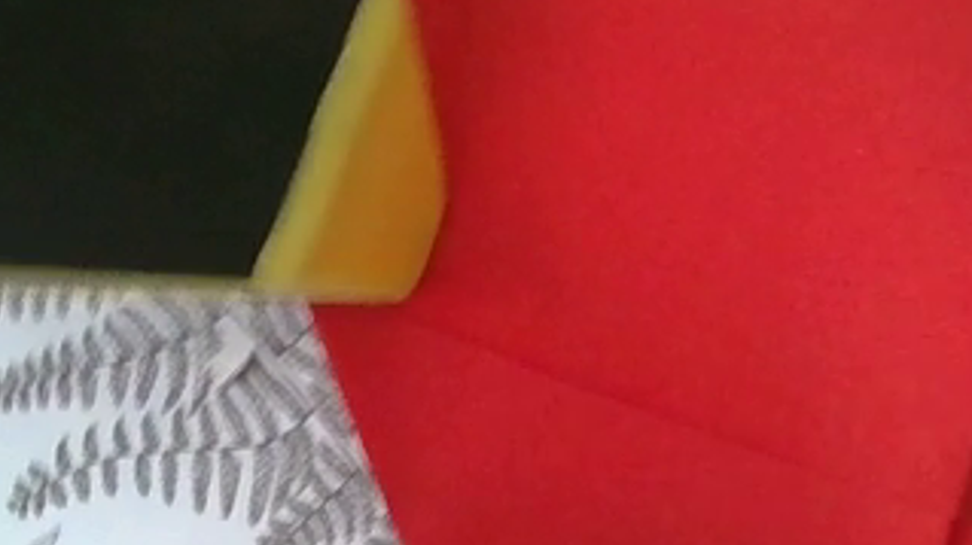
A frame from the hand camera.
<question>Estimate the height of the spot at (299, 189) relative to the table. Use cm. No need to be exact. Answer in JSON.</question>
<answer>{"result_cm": 9}</answer>
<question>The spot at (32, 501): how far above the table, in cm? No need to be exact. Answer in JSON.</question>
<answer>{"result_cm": 0}</answer>
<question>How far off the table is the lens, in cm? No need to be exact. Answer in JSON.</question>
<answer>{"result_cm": 18}</answer>
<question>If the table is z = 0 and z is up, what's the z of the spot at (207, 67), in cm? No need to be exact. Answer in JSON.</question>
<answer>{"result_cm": 10}</answer>
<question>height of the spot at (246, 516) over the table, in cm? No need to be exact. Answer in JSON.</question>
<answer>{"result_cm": 0}</answer>
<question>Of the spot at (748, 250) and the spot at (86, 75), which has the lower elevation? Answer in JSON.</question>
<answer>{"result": "spot at (748, 250)"}</answer>
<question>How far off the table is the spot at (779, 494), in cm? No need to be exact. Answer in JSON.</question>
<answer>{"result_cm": 2}</answer>
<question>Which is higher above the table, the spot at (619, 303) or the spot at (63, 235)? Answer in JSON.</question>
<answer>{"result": "spot at (63, 235)"}</answer>
